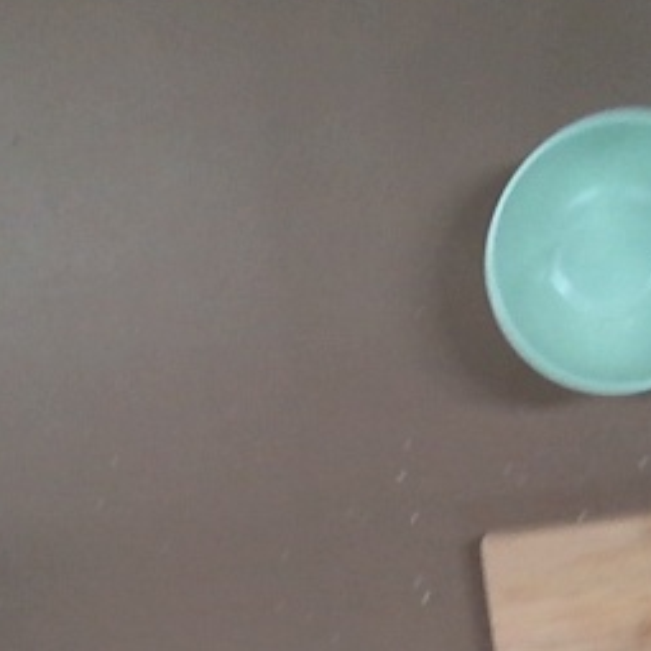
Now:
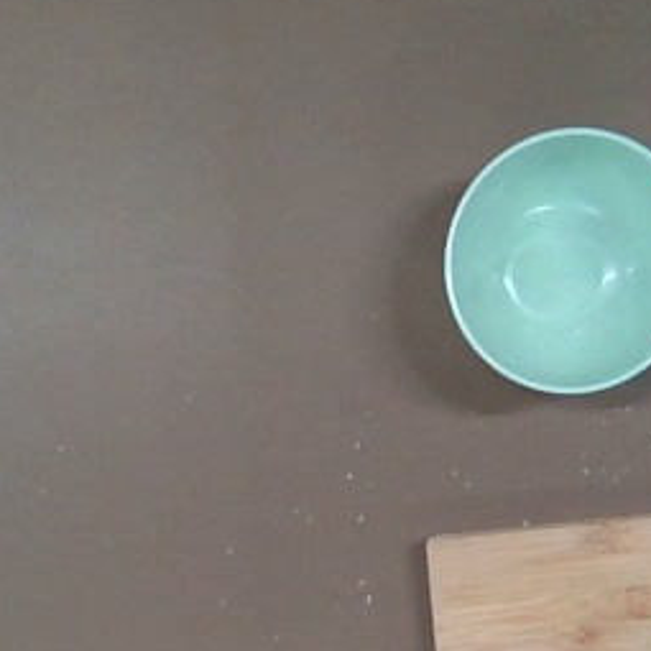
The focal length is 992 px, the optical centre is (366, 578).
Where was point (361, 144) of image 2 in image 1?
[398, 135]
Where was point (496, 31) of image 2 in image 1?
[535, 4]
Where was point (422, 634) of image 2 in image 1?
[481, 631]
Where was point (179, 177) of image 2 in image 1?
[215, 182]
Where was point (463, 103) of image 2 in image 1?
[503, 84]
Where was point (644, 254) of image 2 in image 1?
out of view
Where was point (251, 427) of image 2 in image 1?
[300, 432]
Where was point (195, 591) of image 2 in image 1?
[253, 595]
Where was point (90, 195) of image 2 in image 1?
[127, 206]
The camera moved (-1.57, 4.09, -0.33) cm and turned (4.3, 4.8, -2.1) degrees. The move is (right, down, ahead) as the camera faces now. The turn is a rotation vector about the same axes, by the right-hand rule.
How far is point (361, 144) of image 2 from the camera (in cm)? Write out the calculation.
In image 1: (398, 135)
Lens distortion: small
Corrected for the turn = (398, 135) rotated by (-4.3, -4.8, 2.1) degrees = (330, 221)
Disparity in y = 221 - 144 = 77 px
Pixels from centre = 221 - 578 = -357 px
Depth = (focal length * move down - pixels from centre * move ahead) / disparity = (992 * 4.09 - (-357) * (-0.33)) / 77 = (4057.28 - 117.81) / 77 = 3939.47 / 77 = 51.2 cm
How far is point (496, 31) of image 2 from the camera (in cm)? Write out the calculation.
In image 1: (535, 4)
Lens distortion: too large to triangulate
Depth ~ 49.5 cm
